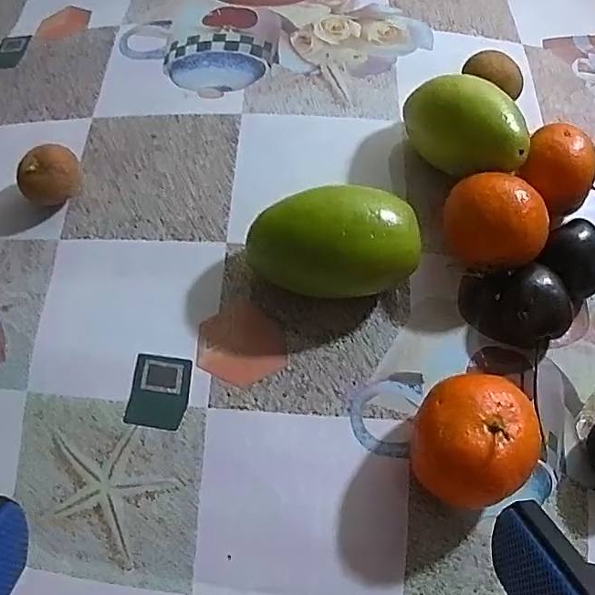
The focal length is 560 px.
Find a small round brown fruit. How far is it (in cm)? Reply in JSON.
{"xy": [50, 172], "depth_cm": 19.8}
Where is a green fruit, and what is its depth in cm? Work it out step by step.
Position in the image: (324, 243)
Endpoints: (246, 241), (420, 241)
Apparent size = 420 − 246 = 174 px
Real size ≈ 5.6 cm
Depth = focal length × real size ÷ apparent size = 560 × 5.6 ÷ 174 = 18.0 cm
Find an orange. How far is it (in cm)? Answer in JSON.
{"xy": [475, 428], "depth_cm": 14.5}
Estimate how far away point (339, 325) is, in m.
0.192
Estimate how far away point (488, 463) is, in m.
0.142
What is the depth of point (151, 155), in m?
0.221
